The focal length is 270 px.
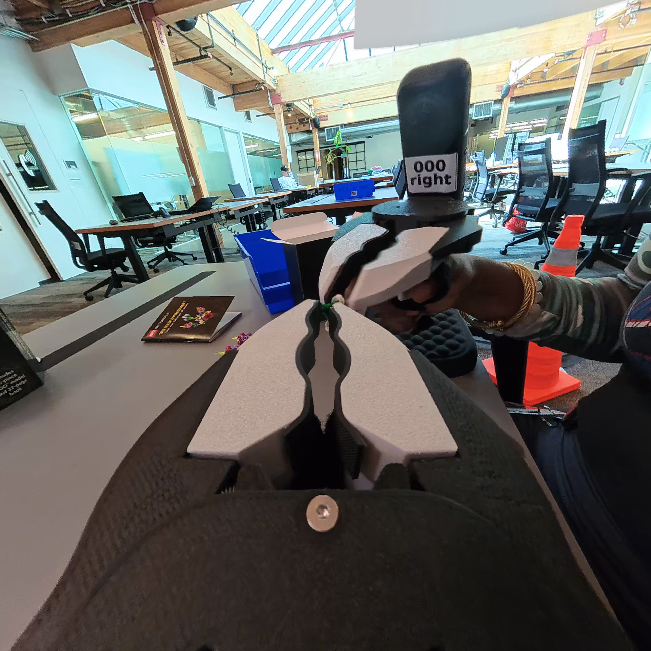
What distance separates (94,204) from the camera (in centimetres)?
467.3

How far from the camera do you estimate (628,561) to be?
7.20 inches

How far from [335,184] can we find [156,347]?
72.06 inches

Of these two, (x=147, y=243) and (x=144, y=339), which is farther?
(x=147, y=243)

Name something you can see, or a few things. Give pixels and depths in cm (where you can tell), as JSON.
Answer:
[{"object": "grey table", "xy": [88, 405], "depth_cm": 30.1}, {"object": "black bumpy cushion", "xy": [440, 345], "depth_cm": 29.1}, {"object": "blue bin", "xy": [267, 268], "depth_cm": 69.2}, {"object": "orange cone", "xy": [539, 352]}, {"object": "booklet", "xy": [192, 318], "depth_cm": 43.5}]

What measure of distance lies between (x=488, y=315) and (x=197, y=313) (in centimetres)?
40.9

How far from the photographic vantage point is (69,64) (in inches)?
153.61

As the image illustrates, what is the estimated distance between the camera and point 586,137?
173.9 centimetres

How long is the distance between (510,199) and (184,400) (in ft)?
16.820

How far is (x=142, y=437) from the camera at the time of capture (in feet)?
0.219

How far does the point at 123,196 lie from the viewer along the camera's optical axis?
3404 millimetres

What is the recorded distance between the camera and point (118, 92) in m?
4.365

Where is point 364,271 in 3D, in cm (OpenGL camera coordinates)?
(2.1, 2.8, -14.4)

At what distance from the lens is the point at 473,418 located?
0.071 meters

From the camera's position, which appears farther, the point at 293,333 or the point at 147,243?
the point at 147,243

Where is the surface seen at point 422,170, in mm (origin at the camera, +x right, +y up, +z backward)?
(77, 122, -214)

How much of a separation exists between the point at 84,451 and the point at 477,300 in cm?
38.3

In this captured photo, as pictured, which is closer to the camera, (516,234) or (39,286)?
(516,234)
